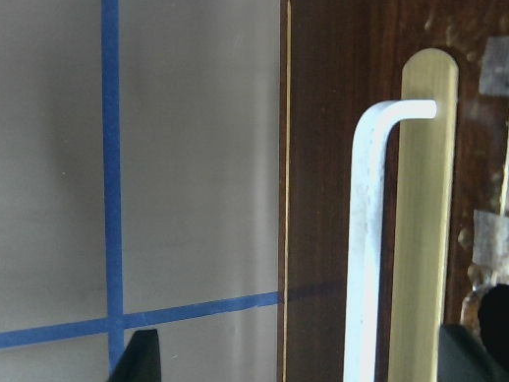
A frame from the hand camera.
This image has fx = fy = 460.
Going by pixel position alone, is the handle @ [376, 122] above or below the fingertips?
above
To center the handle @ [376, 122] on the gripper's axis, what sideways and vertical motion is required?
right by 32 millimeters, up by 75 millimeters
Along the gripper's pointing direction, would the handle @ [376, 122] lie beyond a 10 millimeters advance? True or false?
true
